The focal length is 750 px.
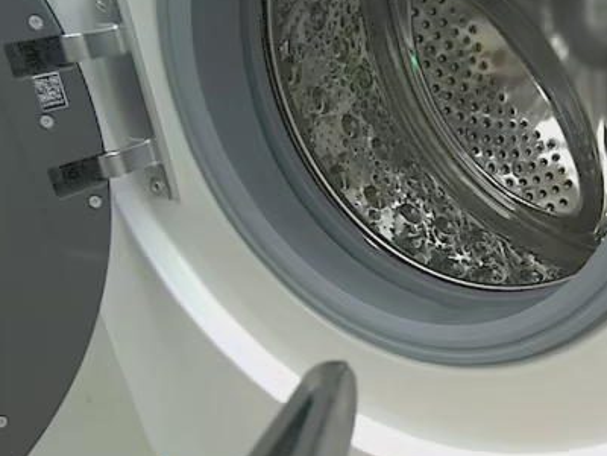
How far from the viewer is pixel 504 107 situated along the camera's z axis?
2.379ft

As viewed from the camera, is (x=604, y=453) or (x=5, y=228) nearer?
(x=604, y=453)

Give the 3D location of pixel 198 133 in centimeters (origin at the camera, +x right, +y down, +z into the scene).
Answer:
(-6.1, -5.6, 48.6)

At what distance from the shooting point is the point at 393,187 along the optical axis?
0.718 m

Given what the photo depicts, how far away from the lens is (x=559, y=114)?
2.283ft

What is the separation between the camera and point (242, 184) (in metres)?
0.486

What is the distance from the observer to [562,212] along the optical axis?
0.725 meters

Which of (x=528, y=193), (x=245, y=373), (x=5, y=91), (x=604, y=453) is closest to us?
(x=604, y=453)

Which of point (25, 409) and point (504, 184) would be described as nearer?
point (25, 409)

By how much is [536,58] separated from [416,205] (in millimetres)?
178

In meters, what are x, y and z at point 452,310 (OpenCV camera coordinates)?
(0.091, 0.051, 0.450)

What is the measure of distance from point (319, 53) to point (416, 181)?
0.148 metres

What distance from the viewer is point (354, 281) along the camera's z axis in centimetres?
48.4

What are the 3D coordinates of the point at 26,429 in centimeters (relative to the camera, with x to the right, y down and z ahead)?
(-16.3, 12.2, 47.7)

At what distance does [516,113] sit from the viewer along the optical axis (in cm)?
72.0

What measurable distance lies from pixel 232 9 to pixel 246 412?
0.268m

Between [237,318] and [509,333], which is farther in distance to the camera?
[237,318]

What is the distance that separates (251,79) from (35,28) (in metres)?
0.123

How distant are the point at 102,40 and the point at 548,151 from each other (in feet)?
1.380

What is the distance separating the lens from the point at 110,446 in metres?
0.926

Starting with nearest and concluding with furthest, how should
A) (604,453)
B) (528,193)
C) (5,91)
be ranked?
(604,453) → (5,91) → (528,193)

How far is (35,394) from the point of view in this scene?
0.479 metres

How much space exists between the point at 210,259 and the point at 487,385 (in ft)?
0.693
